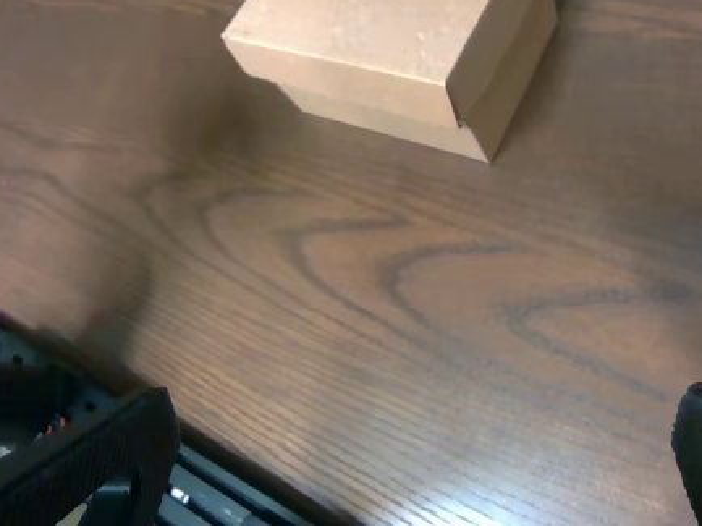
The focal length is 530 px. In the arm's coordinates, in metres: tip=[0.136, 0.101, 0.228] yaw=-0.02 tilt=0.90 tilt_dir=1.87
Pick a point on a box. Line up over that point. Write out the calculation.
Box: at (397, 31)
Where the gripper would land: (576, 448)
Gap right in the picture: about -0.072 m
Gap up in the picture: about 0.238 m
Picture right, in the arm's axes = (cos(yaw), sin(yaw)) = (cos(-0.02), sin(-0.02)) = (1.000, -0.020)
Picture up, in the arm's axes = (-sin(yaw), cos(yaw)) = (0.020, 1.000)
Move = gap right * picture right + gap up * picture up = -0.072 * (1.000, -0.020) + 0.238 * (0.020, 1.000) = (-0.067, 0.239) m
Target = tip + move = (0.136, 0.101) + (-0.067, 0.239) = (0.069, 0.340) m
Length of the move = sqrt((-0.067)^2 + 0.239^2) = 0.248 m
Lined up already (within 0.02 m)? 0.248 >= 0.02, so no
